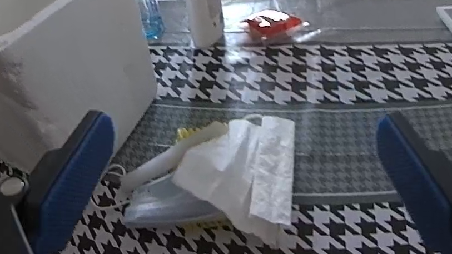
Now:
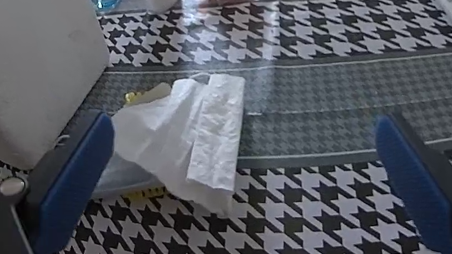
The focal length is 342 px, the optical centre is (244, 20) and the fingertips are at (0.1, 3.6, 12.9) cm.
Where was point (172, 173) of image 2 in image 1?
[237, 209]
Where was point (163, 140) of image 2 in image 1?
[229, 180]
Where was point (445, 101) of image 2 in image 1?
out of view
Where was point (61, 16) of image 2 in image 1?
[117, 52]
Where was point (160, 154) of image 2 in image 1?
[228, 193]
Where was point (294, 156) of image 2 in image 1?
[338, 194]
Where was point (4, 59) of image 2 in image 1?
[65, 92]
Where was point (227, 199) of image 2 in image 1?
[279, 231]
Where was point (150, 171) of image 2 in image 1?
[220, 208]
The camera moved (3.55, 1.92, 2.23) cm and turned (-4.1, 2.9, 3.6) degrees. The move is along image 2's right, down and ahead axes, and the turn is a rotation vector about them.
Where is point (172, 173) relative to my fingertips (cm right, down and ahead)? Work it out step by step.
Same point in image 1: (237, 209)
Lens distortion: too large to triangulate
Depth by eye ≈ 18.6 cm
Right of the camera ≈ -4.3 cm
Down from the camera ≈ 9.1 cm
From the fingertips = (right, down, depth) - fingertips = (-4.3, 9.1, 18.6) - (0.1, 3.6, 12.9) = (-4.4, 5.5, 5.7) cm
Between the fingers? no
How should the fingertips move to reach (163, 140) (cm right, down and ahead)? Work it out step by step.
Same point in image 1: (229, 180)
Lens distortion: too large to triangulate
Depth by eye ≈ 19.7 cm
Right of the camera ≈ -5.0 cm
Down from the camera ≈ 7.4 cm
From the fingertips = (right, down, depth) - fingertips = (-5.0, 7.4, 19.7) - (0.1, 3.6, 12.9) = (-5.1, 3.8, 6.8) cm
Between the fingers? no
